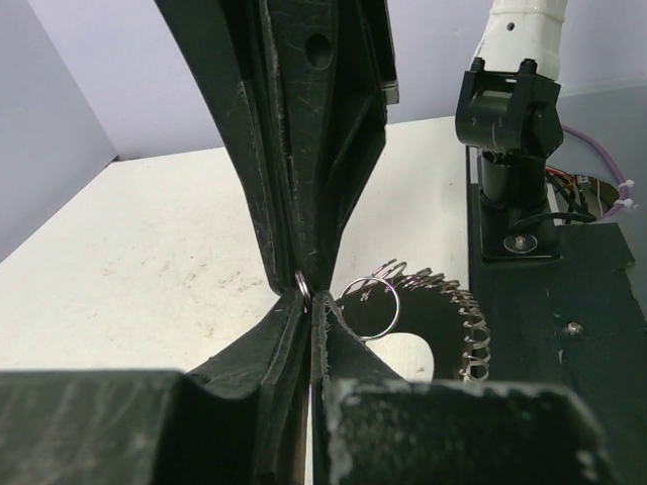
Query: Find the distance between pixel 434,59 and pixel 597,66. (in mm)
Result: Approximately 238 millimeters
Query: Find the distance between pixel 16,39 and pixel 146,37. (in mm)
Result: Approximately 220 millimeters
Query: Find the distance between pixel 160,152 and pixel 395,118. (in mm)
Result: Approximately 508 millimeters
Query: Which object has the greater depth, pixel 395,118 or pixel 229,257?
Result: Pixel 395,118
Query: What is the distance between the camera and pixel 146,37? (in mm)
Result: Approximately 778 millimeters
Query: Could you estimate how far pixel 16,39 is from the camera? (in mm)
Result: Approximately 759 millimeters
